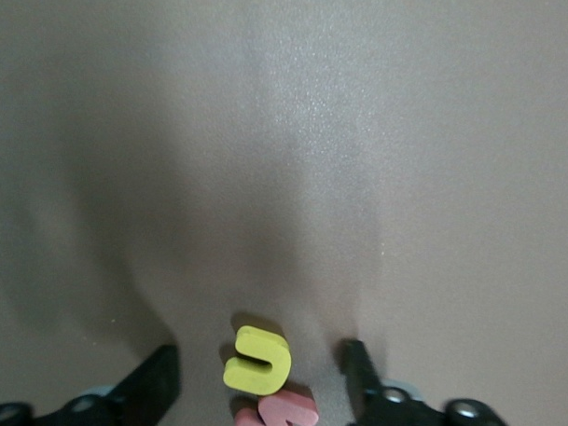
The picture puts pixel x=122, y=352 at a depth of fourteen centimetres.
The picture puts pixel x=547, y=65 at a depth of fourteen centimetres.
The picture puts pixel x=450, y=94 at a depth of fourteen centimetres.
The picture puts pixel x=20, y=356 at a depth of fourteen centimetres.
